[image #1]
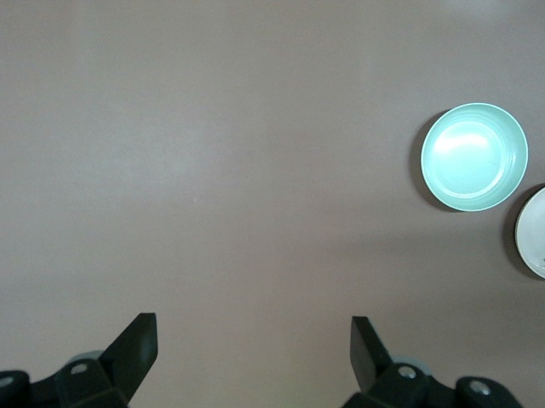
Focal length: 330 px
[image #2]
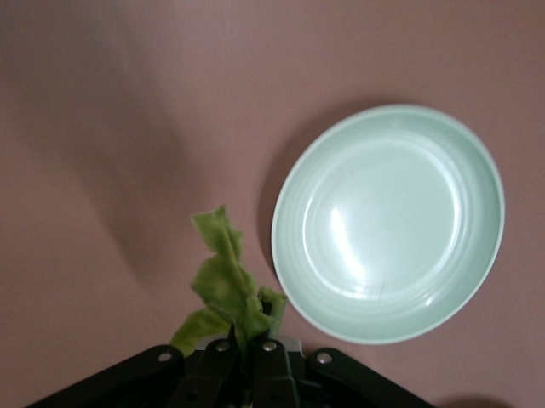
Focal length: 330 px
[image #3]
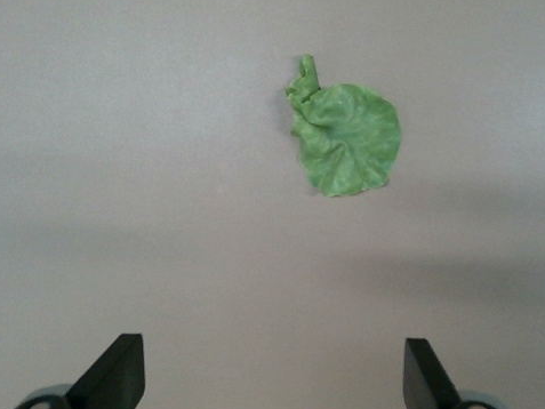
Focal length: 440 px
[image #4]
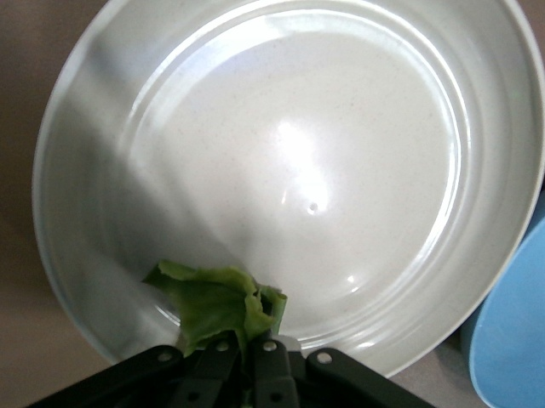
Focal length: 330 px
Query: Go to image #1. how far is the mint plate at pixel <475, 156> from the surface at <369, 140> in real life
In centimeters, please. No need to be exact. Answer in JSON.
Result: {"value_cm": 21}
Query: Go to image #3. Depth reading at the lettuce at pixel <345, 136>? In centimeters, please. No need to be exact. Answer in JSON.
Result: {"value_cm": 42}
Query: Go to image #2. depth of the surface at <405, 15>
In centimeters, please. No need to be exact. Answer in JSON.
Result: {"value_cm": 26}
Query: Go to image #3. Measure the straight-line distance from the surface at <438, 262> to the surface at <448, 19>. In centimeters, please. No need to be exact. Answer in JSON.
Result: {"value_cm": 24}
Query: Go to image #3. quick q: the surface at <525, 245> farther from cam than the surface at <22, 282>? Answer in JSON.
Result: {"value": false}
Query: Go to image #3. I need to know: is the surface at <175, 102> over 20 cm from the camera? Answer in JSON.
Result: {"value": true}
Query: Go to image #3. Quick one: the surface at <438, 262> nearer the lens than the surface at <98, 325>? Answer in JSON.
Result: {"value": true}
